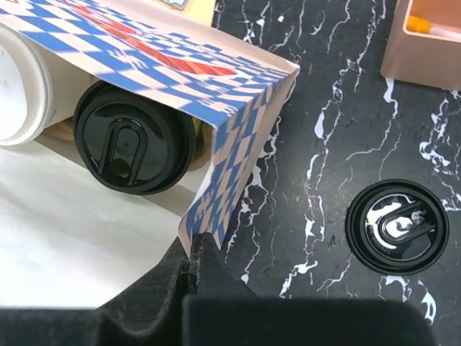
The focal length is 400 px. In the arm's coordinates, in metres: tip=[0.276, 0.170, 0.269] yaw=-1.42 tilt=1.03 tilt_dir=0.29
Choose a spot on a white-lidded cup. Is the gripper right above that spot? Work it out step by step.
White-lidded cup: pixel (12, 86)
Where the gripper would land: (262, 246)
Gap right in the image ≈ -0.153 m
Gap up in the image ≈ 0.110 m
Image right, in the arm's axes = (cos(yaw), sin(yaw)) = (cos(-1.42), sin(-1.42)) = (0.150, -0.989)
Image up, in the arm's axes = (-sin(yaw), cos(yaw)) = (0.989, 0.150)
Move = gap right × image right + gap up × image up = -0.153 × (0.150, -0.989) + 0.110 × (0.989, 0.150) = (0.086, 0.168) m
Target = tip + move = (0.276, 0.170) + (0.086, 0.168) = (0.362, 0.338) m
Distance to move = √(0.086² + 0.168²) = 0.189 m
Lined up (within 0.02 m)? 0.189 ≥ 0.02, so no
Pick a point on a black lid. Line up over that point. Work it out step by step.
Black lid: pixel (397, 219)
Where the gripper would land: (262, 246)
Gap right in the image ≈ 0.124 m
Gap up in the image ≈ 0.023 m
Image right, in the arm's axes = (cos(yaw), sin(yaw)) = (cos(-1.42), sin(-1.42)) = (0.150, -0.989)
Image up, in the arm's axes = (-sin(yaw), cos(yaw)) = (0.989, 0.150)
Move = gap right × image right + gap up × image up = 0.124 × (0.150, -0.989) + 0.023 × (0.989, 0.150) = (0.041, -0.119) m
Target = tip + move = (0.276, 0.170) + (0.041, -0.119) = (0.317, 0.051) m
Distance to move = √(0.041² + (-0.119)²) = 0.126 m
Lined up before moving (within 0.02 m)? 0.126 ≥ 0.02, so no
